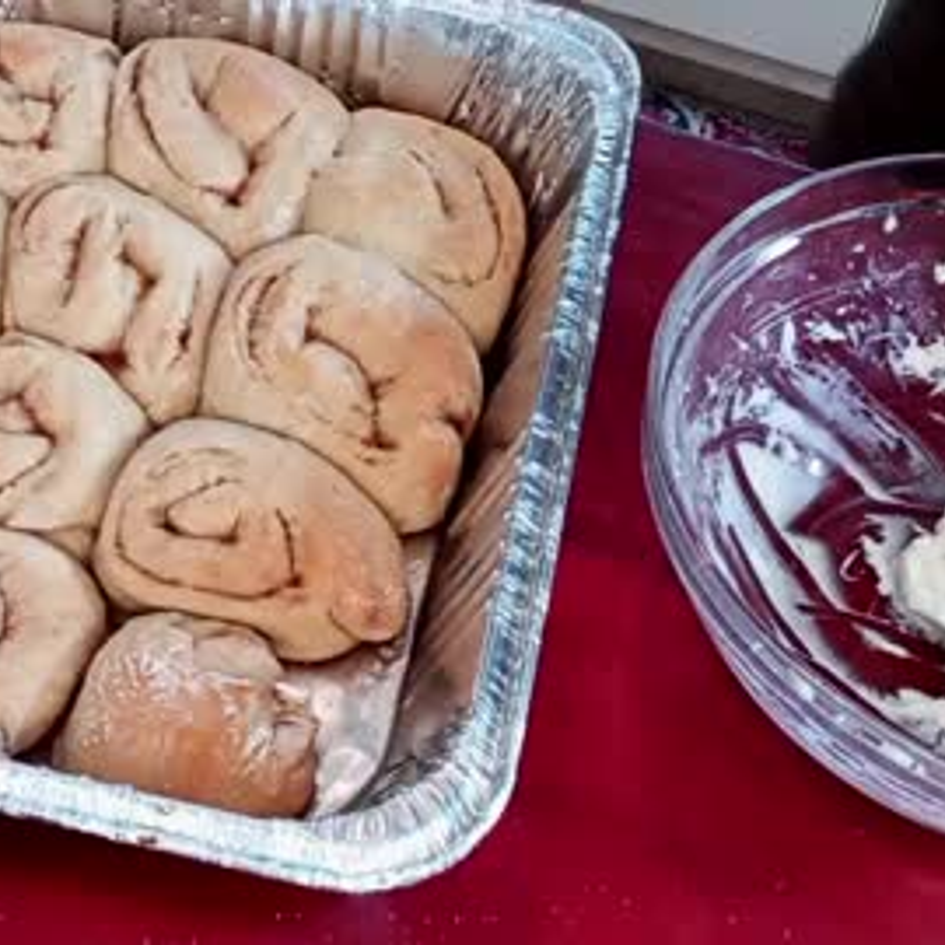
the cinnamon roll at [253, 540] size along longest axis: 92 mm
depth at the cinnamon roll at [253, 540]: 860 mm
